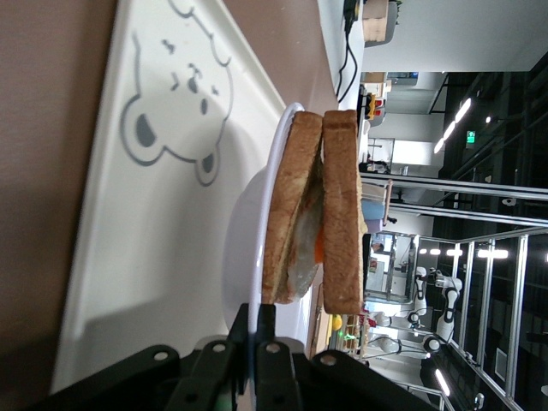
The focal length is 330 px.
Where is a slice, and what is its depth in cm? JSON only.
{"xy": [345, 229], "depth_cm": 16.1}
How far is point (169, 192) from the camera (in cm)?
19.5
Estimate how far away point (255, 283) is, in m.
0.143
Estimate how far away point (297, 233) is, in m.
0.185
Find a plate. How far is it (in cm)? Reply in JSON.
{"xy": [246, 233], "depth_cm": 17.7}
